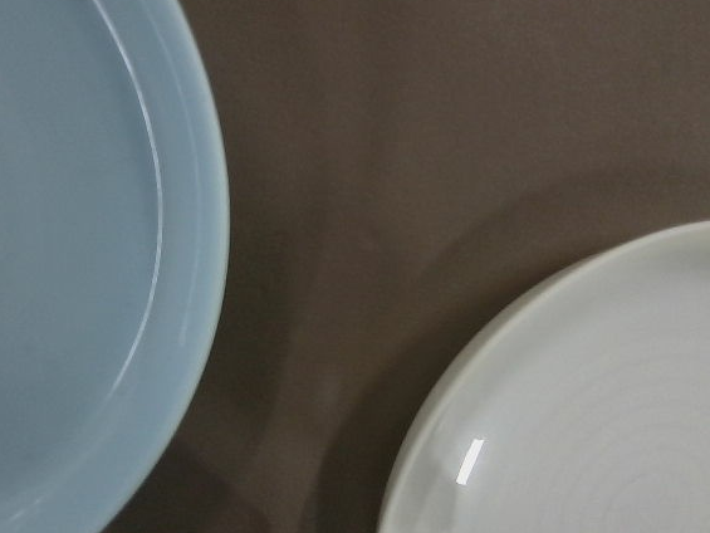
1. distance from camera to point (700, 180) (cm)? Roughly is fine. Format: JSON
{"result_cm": 17}
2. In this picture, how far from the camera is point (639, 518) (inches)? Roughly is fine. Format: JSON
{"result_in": 7}
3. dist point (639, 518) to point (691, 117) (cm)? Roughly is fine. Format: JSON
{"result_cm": 12}
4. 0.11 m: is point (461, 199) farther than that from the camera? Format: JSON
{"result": true}
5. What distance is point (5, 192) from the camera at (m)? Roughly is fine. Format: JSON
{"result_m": 0.12}
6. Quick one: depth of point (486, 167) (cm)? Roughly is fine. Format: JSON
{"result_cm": 15}
